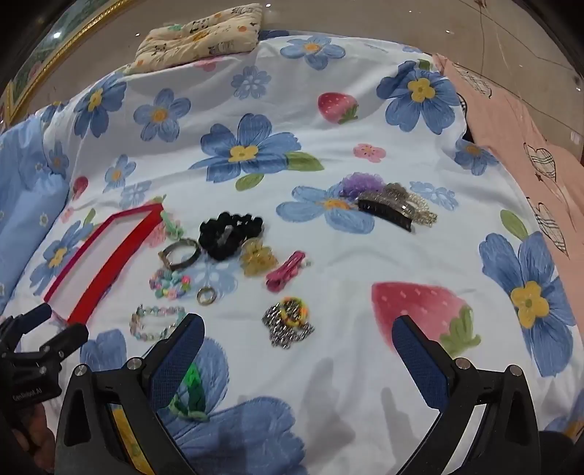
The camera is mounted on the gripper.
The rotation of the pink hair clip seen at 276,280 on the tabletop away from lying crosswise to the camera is 49°.
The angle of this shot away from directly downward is 54°.
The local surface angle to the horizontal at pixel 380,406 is 0°.
